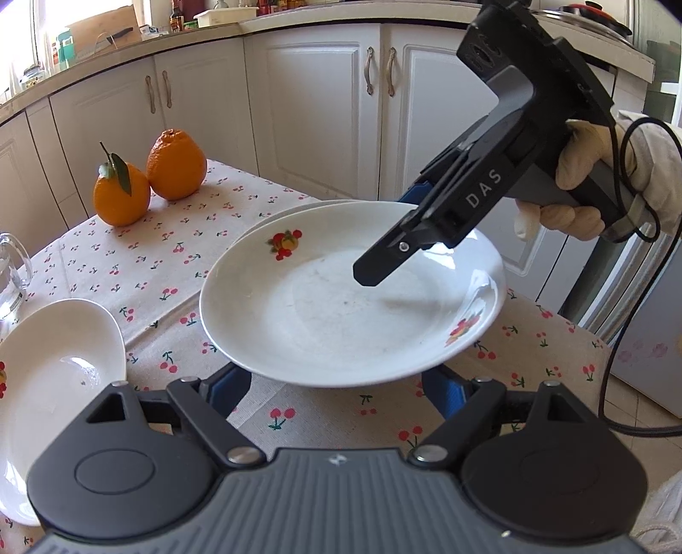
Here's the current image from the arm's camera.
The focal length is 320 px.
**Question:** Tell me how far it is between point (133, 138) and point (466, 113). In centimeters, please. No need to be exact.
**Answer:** That's roughly 104 cm.

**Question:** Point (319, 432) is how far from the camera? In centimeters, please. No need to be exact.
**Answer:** The depth is 17 cm.

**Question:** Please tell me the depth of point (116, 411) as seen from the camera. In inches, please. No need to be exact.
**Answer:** I'd say 3 in.

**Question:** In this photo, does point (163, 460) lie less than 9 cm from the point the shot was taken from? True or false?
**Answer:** true

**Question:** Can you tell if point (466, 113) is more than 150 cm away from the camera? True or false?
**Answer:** false

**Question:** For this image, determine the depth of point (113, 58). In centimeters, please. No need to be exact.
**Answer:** Roughly 59 cm from the viewpoint.

